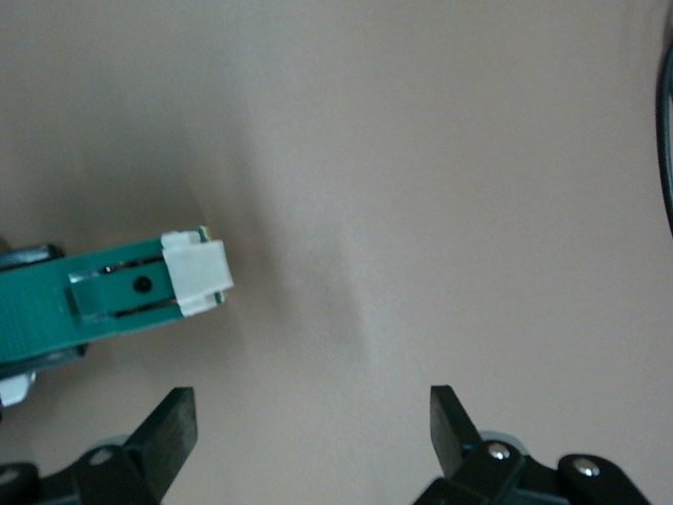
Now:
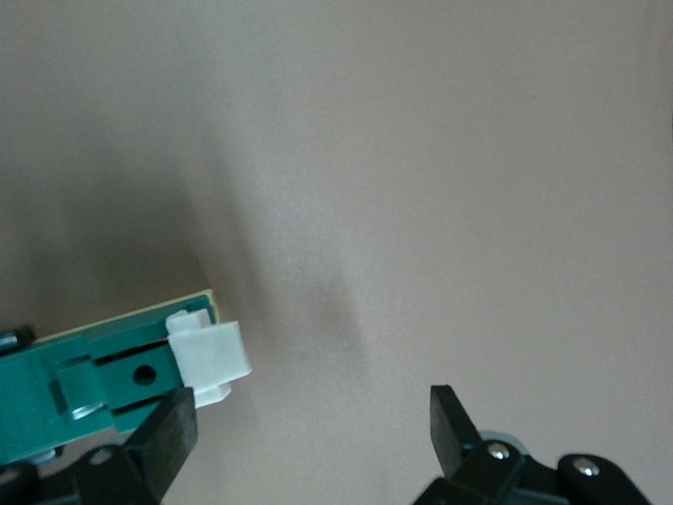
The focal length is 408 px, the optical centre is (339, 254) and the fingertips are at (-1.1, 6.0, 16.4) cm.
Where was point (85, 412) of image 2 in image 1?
[93, 317]
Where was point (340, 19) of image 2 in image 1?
out of view
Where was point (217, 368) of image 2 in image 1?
[203, 280]
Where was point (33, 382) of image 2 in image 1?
[51, 289]
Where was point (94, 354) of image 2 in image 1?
[101, 266]
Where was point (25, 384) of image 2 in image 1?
[45, 290]
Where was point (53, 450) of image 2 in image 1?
[66, 348]
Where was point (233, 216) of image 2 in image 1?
[231, 162]
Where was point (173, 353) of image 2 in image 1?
[166, 266]
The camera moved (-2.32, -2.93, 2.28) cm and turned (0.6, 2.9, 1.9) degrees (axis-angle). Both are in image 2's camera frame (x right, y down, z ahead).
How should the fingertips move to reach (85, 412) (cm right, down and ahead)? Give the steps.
In image 1: (93, 317)
Lens distortion: small
Corrected for the turn = (93, 317) rotated by (-0.6, -2.9, -1.9) degrees = (66, 332)
Shift in y = 332 - 412 = -80 px
Pixels from centre = 332 - 254 = 78 px
Depth = (focal length * move down - pixels from centre * move ahead) / shift = (408 * (-2.93) - 78 * 2.28) / (-80) = (-1195.44 - 177.84) / (-80) = -1373.28 / (-80) = 17.2 cm
Right of the camera ~ -10.8 cm
Down from the camera ~ 6.8 cm
Offset = (right, down, depth) - fingertips = (-10.8, 6.8, 17.2) - (-1.1, 6.0, 16.4) = (-9.7, 0.8, 0.8) cm
Would closing now pinch that exact spot? no
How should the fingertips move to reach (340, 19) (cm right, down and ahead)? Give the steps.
In image 1: out of view, so can't triangulate
Depth ~ 22.4 cm
Right of the camera = (x - centre x) * depth / focal length = (340 - 339) * 22.4 / 408 = 0.1 cm
Down from the camera = (y - centre y) * depth / focal length = (19 - 254) * 22.4 / 408 = -12.9 cm
Offset = (right, down, depth) - fingertips = (0.1, -12.9, 22.4) - (-1.1, 6.0, 16.4) = (1.2, -18.9, 6.0) cm
Would closing now pinch that exact spot? no
